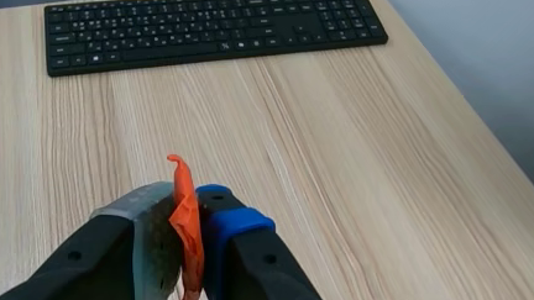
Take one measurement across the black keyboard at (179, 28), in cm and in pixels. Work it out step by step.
Real size: about 42.4 cm
Edge pixels: (44, 42), (374, 8)
Apparent size = sqrt((374 - 44)^2 + (42 - 8)^2) = 332 px
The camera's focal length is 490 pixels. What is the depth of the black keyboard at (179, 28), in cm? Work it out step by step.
Distance = focal length * real size / apparent size = 490 * 42.4 / 332 = 62.6 cm
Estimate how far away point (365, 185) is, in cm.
48.6
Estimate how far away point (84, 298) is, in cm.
8.3
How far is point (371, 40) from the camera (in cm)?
61.3
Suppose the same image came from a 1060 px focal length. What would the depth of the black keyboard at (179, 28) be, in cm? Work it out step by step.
Distance = focal length * real size / apparent size = 1060 * 42.4 / 332 = 135.4 cm
